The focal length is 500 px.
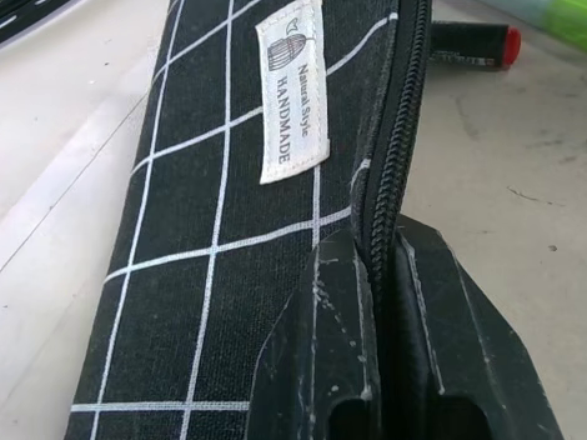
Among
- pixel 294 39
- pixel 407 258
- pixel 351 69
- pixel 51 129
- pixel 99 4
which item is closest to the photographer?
pixel 407 258

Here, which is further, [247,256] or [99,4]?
[99,4]

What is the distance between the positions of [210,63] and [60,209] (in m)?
0.095

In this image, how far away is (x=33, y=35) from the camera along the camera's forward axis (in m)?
0.323

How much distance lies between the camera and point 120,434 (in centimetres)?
13.5

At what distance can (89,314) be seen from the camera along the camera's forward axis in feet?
0.588

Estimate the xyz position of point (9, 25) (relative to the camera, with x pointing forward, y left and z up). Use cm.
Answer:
(31.5, 17.7, 12.1)

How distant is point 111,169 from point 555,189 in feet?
0.596

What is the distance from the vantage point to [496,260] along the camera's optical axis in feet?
0.462

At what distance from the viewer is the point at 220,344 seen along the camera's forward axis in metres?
0.125

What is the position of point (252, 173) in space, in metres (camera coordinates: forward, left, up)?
(0.142, 0.011, 0.013)

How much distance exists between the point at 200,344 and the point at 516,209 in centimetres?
10.3

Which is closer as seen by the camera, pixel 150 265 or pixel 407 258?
pixel 407 258

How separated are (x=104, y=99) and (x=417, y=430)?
0.249 m

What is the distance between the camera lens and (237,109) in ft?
0.521

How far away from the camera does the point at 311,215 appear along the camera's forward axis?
0.386 feet

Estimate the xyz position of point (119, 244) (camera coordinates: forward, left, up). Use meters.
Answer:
(0.182, 0.063, -0.009)

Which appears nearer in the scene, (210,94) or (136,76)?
(210,94)

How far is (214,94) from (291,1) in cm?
4.1

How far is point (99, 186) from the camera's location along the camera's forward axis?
22.1cm

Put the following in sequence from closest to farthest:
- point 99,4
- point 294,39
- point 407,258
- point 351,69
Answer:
point 407,258, point 351,69, point 294,39, point 99,4

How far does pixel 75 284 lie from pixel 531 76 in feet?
0.634

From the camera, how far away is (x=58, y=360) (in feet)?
0.558
